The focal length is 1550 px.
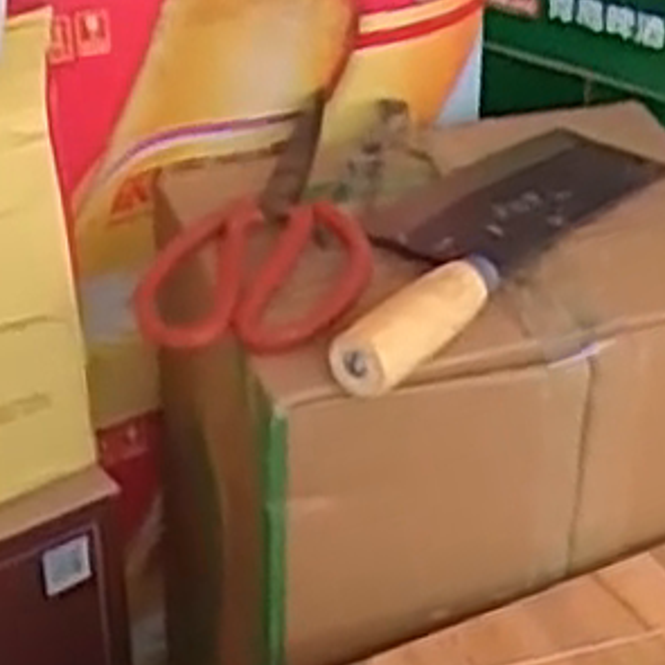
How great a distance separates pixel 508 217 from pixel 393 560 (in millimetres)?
178

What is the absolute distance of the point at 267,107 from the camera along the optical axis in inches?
33.14

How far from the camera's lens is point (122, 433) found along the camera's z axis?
909mm

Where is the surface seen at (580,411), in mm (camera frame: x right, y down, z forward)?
(114, 36, 710)

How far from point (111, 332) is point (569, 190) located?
259 mm

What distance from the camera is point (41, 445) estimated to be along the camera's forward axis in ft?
2.633

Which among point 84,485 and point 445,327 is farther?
point 84,485

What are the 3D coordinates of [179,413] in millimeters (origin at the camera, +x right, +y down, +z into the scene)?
(-84, 45, 877)

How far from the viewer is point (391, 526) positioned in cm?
71.2

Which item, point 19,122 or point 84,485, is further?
point 84,485

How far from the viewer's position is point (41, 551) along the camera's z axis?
0.802 metres

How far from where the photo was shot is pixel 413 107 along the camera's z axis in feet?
2.907

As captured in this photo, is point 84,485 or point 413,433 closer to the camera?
point 413,433

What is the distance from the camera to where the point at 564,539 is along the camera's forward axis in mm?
749

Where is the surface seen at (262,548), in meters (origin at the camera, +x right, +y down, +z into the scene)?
(-0.031, 0.099, 0.726)

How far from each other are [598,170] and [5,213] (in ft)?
0.987

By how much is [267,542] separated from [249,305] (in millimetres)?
108

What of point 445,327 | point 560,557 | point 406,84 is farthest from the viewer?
point 406,84

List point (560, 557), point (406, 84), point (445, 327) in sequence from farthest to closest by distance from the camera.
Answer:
1. point (406, 84)
2. point (560, 557)
3. point (445, 327)

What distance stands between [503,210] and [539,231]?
0.070 feet

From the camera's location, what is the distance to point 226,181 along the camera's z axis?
2.753 ft

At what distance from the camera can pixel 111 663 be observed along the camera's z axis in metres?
0.876

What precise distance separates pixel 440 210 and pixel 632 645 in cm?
23.1
